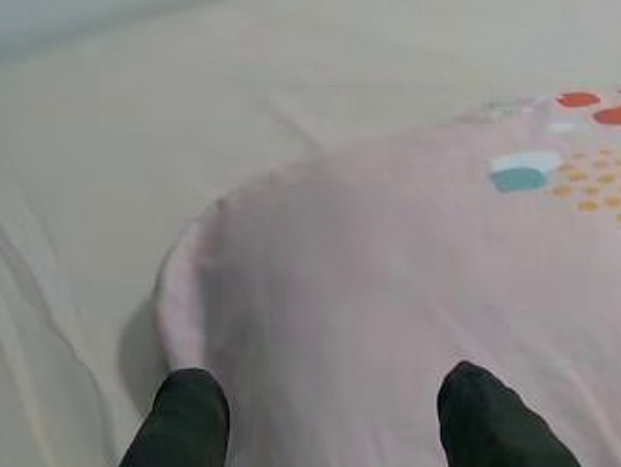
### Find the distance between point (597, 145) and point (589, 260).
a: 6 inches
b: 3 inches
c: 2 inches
b: 3 inches

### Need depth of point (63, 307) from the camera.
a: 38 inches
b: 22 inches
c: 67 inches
b: 22 inches

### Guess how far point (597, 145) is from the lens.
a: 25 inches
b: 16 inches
b: 16 inches

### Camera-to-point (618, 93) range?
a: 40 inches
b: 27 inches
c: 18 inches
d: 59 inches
c: 18 inches

